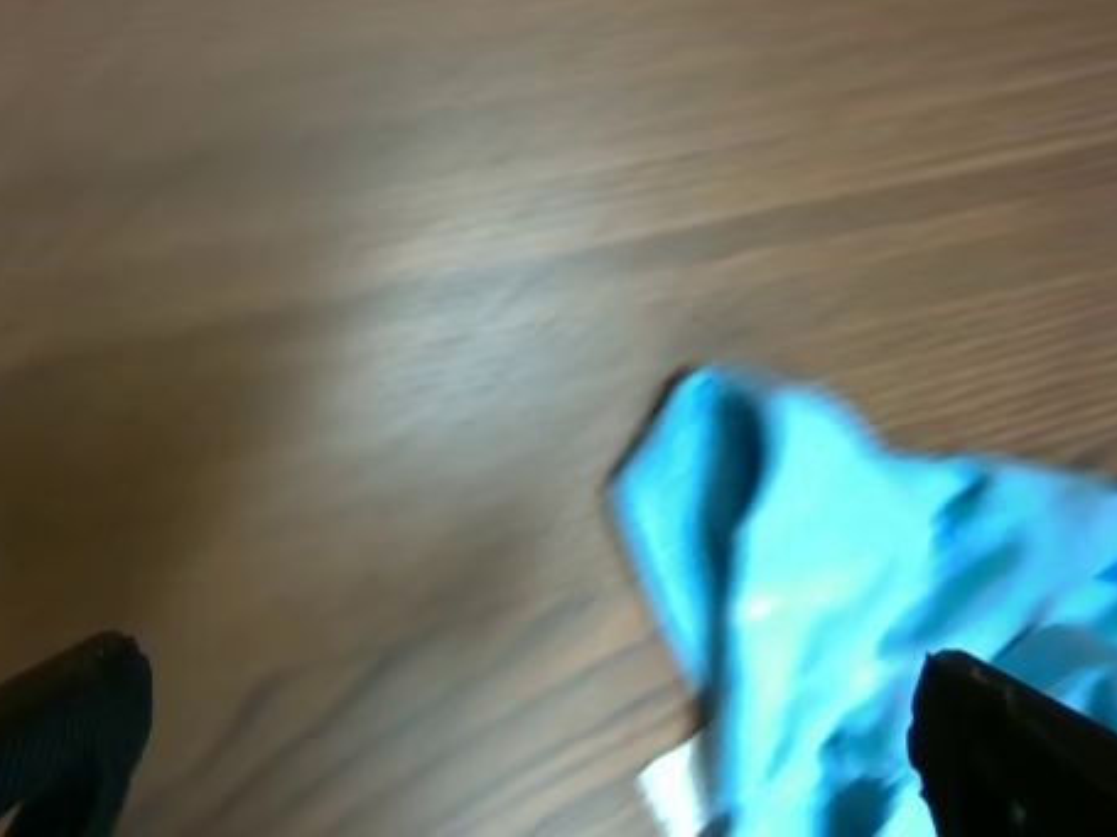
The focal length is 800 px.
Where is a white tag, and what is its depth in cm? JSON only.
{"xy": [673, 786], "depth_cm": 22.5}
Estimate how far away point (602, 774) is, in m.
0.220
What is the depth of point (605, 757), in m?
0.220
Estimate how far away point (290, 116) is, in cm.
19.7
